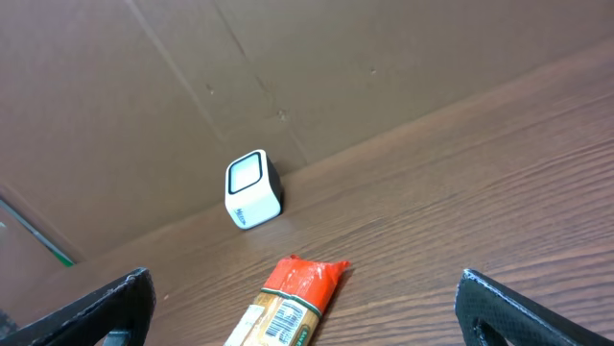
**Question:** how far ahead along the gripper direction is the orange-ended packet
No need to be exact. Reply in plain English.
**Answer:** Still 14 cm.

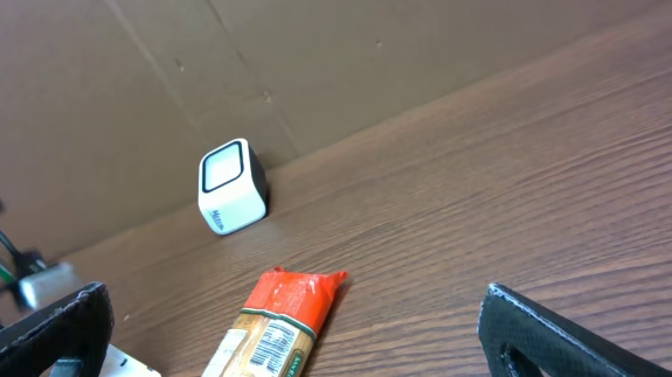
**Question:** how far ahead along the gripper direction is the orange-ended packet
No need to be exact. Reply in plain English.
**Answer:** Still 14 cm.

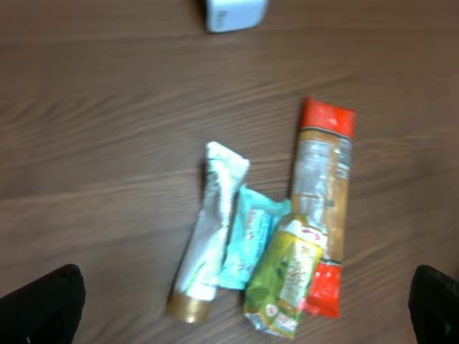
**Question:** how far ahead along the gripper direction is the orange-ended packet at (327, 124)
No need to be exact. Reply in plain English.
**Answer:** Still 37 cm.

